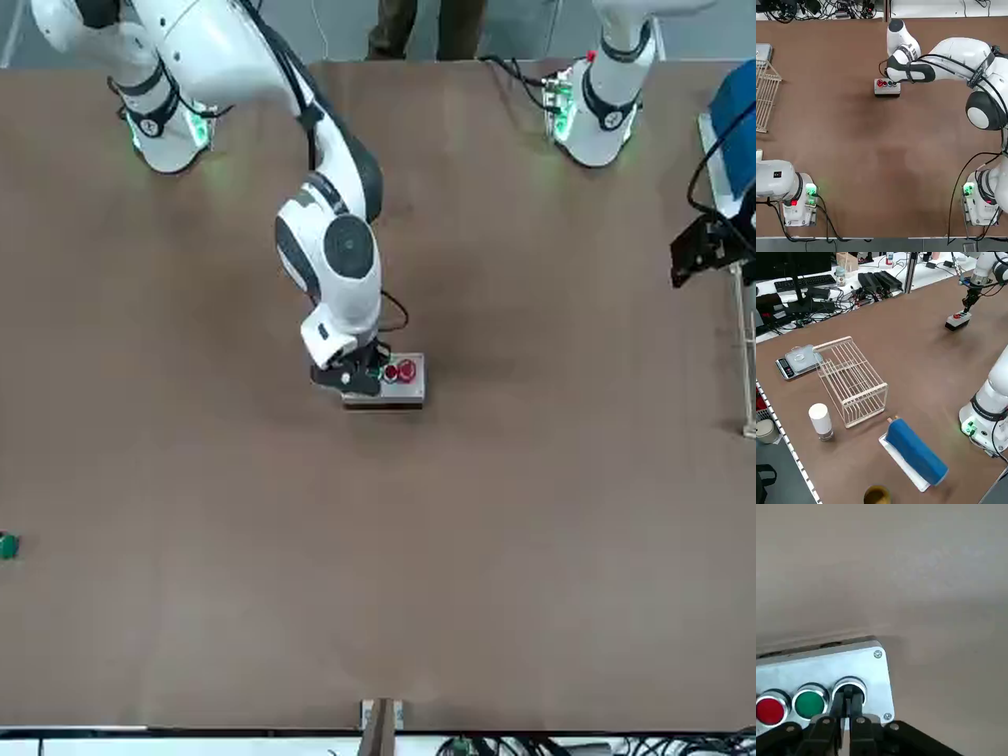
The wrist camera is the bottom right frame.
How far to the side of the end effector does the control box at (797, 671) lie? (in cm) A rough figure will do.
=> left by 4
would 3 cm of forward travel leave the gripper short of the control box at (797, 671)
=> no
